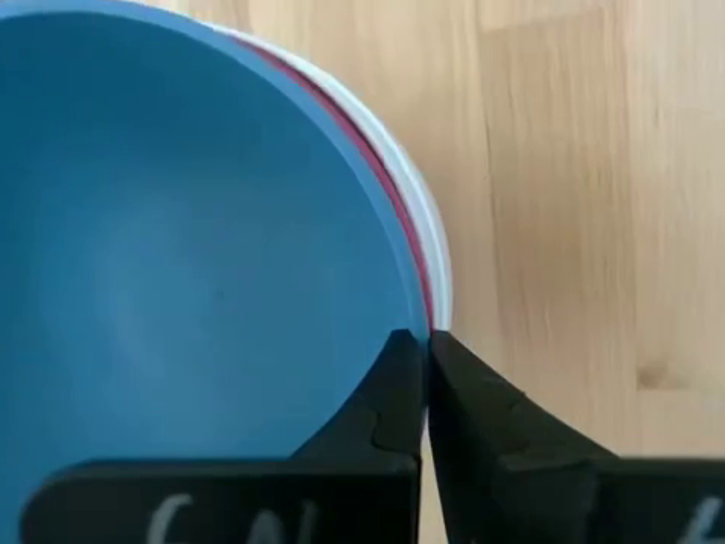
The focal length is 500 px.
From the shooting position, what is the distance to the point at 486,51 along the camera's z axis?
0.17 metres

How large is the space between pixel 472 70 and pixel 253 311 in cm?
11.2

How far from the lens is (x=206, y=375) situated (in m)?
0.15

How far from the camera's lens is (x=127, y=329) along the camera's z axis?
154mm

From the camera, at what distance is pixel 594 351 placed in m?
0.17

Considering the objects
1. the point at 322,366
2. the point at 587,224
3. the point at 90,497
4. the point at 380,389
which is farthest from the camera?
the point at 587,224

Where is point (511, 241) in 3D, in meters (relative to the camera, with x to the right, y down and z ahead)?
(0.054, -0.011, 0.176)

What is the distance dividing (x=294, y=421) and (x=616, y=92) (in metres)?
0.14

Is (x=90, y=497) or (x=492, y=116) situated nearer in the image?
(x=90, y=497)

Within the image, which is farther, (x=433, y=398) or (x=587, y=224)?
(x=587, y=224)

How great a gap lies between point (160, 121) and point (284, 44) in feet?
0.29

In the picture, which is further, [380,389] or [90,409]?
[90,409]

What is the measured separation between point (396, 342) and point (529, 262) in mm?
96

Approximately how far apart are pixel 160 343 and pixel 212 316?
0.02 m

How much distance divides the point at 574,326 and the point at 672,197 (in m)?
0.05

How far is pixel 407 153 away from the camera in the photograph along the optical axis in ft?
0.61

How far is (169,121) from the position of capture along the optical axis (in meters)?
0.13

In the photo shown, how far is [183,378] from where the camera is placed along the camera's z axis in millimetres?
155

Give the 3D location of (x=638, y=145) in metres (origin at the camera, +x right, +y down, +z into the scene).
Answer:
(0.090, -0.041, 0.155)

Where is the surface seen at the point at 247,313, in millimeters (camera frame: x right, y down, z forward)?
(-34, 12, 149)

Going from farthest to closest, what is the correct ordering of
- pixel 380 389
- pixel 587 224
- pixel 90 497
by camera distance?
pixel 587 224
pixel 380 389
pixel 90 497

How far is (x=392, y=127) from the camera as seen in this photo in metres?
0.19

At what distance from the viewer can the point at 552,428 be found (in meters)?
0.06
